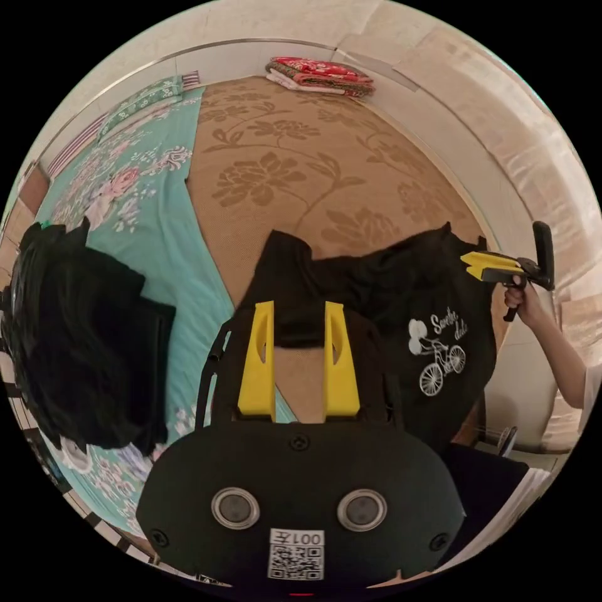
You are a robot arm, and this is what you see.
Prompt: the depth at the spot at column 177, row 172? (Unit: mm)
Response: Around 248 millimetres.

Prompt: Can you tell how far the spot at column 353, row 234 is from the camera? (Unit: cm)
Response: The depth is 30.0 centimetres.

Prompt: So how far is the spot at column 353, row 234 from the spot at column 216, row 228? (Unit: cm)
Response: About 24.0 centimetres apart.

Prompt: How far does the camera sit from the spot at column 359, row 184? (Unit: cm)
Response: That's 33.3 centimetres.

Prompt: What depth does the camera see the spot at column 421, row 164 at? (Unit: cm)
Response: I'd say 43.6 centimetres.

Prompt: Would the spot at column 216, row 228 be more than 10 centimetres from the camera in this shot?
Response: yes

